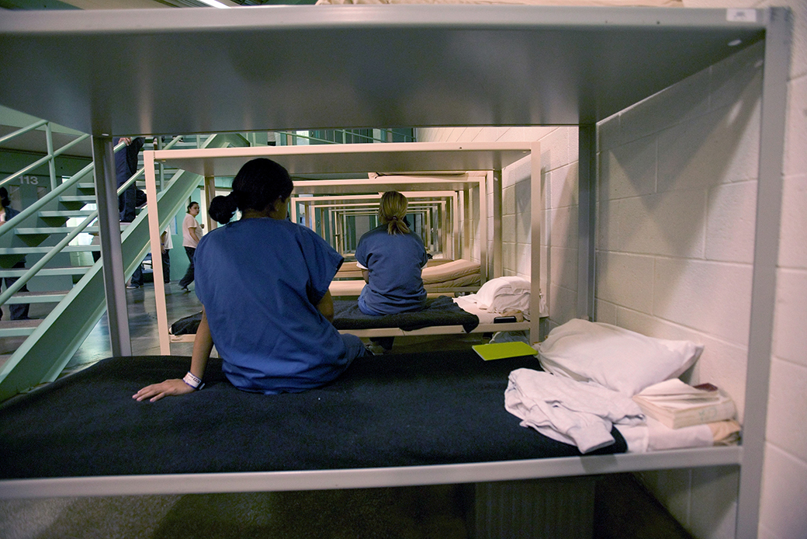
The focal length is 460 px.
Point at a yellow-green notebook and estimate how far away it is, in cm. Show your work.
Pixel: (503, 350)
Edge pixels: (473, 351), (537, 351)
Size in pixels = 537 - 473 = 64 px
True size ≈ 24.8 cm
Distance from the camera = focal length × true size / size in pixels = 460 × 24.8 / 64 = 178.2 cm
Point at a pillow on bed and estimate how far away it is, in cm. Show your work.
Pixel: (614, 356)
Edge pixels: (540, 348), (693, 363)
Size in pixels = √((693 - 540)² + (363 - 348)²) = 154 px
True size ≈ 48.7 cm
Distance from the camera = focal length × true size / size in pixels = 460 × 48.7 / 154 = 145.5 cm
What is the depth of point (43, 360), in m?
2.737
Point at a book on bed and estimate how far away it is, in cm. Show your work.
Pixel: (685, 403)
Edge pixels: (633, 399), (734, 407)
Size in pixels = √((734 - 633)² + (407 - 399)²) = 101 px
True size ≈ 27.9 cm
Distance from the camera = focal length × true size / size in pixels = 460 × 27.9 / 101 = 127.1 cm
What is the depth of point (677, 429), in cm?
121.4
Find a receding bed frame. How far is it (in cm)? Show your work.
Pixel: (369, 161)
Edge pixels: (147, 191), (538, 206)
Size in pixels = √((538 - 147)² + (206 - 191)²) = 391 px
True size ≈ 206.4 cm
Distance from the camera = focal length × true size / size in pixels = 460 × 206.4 / 391 = 242.8 cm
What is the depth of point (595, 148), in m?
1.948
